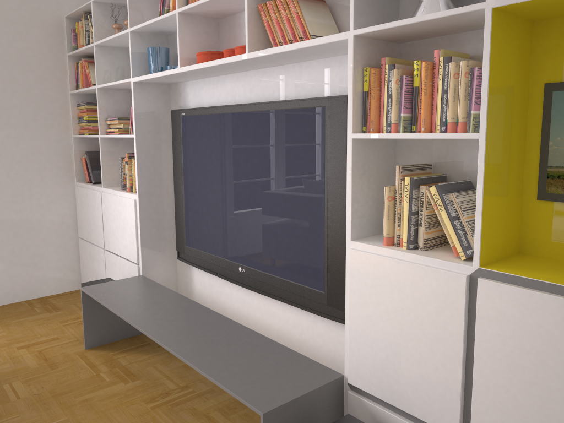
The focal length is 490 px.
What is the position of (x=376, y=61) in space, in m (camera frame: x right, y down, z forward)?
(0.38, -0.56, 1.95)

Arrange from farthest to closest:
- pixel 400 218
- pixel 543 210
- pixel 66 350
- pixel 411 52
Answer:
pixel 66 350 > pixel 411 52 > pixel 400 218 > pixel 543 210

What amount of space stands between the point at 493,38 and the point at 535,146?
425 mm

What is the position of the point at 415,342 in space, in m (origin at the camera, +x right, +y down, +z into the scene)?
(0.48, 0.50, 1.75)

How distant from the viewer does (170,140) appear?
3587mm

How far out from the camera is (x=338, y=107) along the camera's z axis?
2.21 meters

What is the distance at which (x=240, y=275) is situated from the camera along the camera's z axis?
9.73ft

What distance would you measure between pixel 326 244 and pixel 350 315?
46 cm

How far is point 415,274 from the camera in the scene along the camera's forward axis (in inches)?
67.6

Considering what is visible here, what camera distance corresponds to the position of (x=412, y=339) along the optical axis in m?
1.75

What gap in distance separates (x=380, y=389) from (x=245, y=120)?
5.18 feet

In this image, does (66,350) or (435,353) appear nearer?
(435,353)

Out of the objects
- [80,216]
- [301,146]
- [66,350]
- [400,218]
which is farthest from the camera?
[80,216]

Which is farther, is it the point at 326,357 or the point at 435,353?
the point at 326,357

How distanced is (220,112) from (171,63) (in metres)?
0.83

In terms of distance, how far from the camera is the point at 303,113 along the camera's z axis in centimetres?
239

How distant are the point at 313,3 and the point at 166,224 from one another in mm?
2044

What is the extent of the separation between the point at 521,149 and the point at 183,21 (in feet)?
6.63

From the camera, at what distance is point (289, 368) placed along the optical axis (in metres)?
2.13

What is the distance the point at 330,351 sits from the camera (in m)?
2.52

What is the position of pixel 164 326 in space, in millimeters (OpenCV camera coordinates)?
(-621, 666, 2591)

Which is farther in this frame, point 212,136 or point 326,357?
point 212,136

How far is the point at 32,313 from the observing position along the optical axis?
400cm
